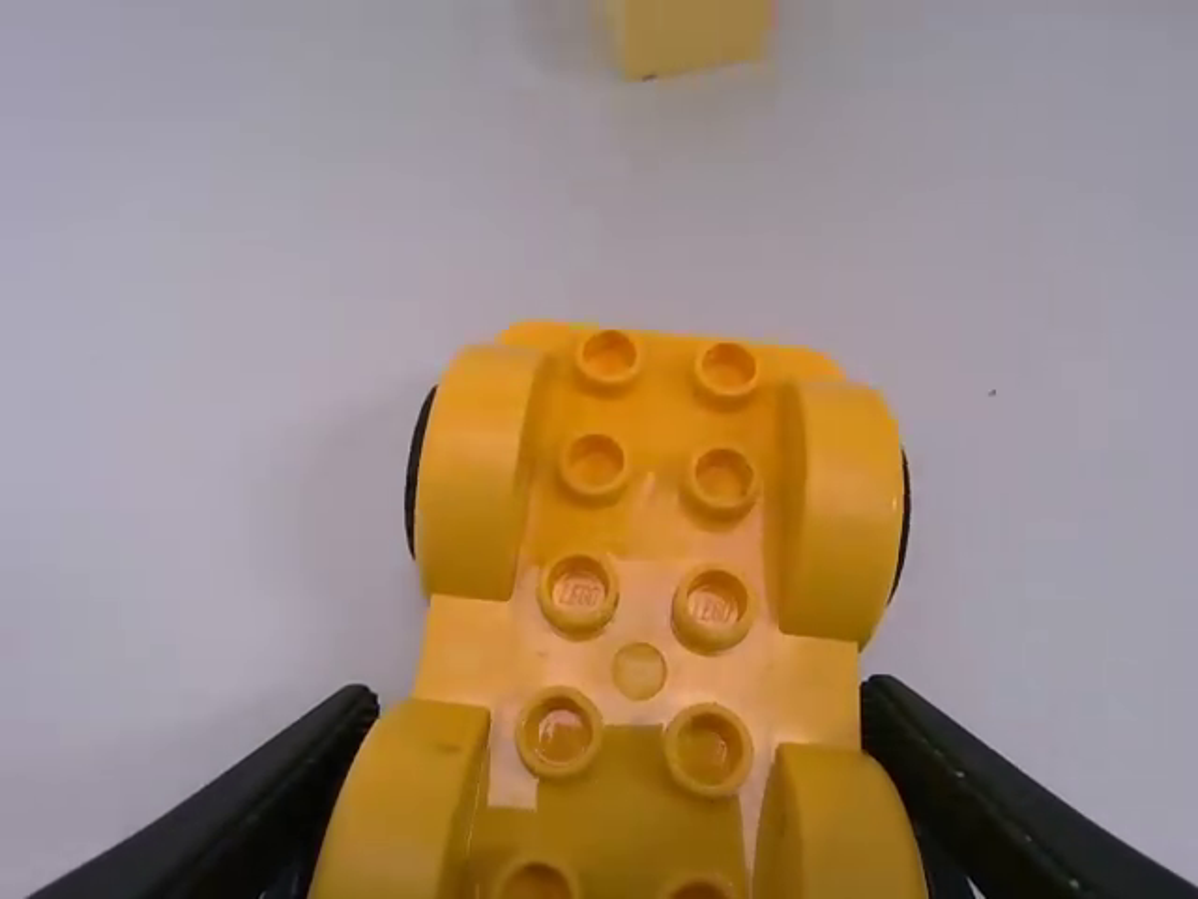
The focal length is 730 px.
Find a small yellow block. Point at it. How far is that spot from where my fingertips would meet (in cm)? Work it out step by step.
Where the fingertips would meet: at (618, 722), depth ~ 9.5 cm
Small yellow block: at (663, 36), depth ~ 15.4 cm
Forward = object depth - fingertip depth = 15.4 - 9.5 = 5.9 cm
Right of the fingertips ~ 1.0 cm
Down from the fingertips ~ -12.3 cm
Total distance = sqrt(forward**2 + right**2 + down**2) = sqrt(5.9**2 + 1.0**2 + (-12.3)**2) = 13.7 cm
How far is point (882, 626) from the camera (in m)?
0.11
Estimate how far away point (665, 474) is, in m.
0.09
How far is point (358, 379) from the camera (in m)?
0.12
